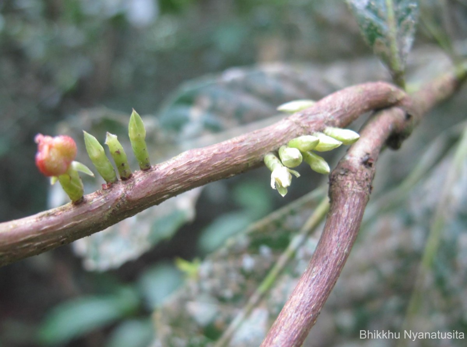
does point (387,48) sit closer to the lens than the open white flower at (279,174) does
Reply YES or NO.
NO
Taking depth into account, what's the distance between the open white flower at (279,174) and the red fruit at (54,154)? Roughly is fine. Write numbers in words.
thirty-six millimetres
camera to the red fruit distance pls
Roughly is fine. Write numbers in words.
eighty-seven millimetres
